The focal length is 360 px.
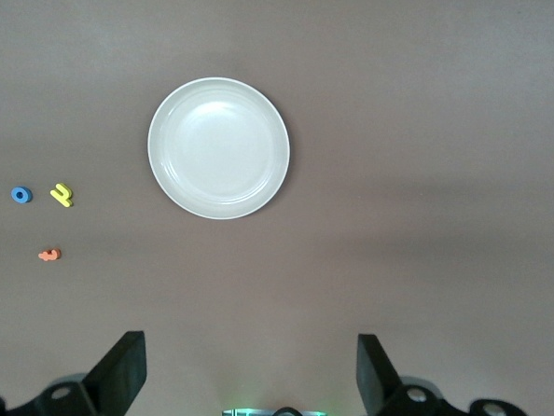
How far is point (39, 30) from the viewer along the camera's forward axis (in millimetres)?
488

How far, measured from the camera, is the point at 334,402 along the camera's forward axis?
666 mm

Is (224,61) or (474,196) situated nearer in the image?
(224,61)

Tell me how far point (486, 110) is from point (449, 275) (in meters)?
0.260

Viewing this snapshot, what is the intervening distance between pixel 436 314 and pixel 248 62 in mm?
501

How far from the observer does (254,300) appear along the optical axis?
605 mm

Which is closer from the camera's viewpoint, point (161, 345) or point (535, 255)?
point (535, 255)

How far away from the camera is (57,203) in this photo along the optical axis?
560 millimetres

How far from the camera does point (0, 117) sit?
20.60 inches

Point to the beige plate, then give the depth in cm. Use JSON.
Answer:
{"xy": [219, 147], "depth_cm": 52.6}

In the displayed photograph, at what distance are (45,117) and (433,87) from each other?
21.90 inches

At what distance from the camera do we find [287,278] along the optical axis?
59.1cm

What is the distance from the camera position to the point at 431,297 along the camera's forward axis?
0.596 metres

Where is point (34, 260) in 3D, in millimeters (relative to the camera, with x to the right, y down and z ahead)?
(-401, 87, 591)

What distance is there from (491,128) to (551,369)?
1.502 feet

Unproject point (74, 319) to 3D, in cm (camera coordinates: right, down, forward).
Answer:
(-35.3, 19.4, 62.3)

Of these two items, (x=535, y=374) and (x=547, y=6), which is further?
(x=535, y=374)

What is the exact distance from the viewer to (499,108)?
1.661ft
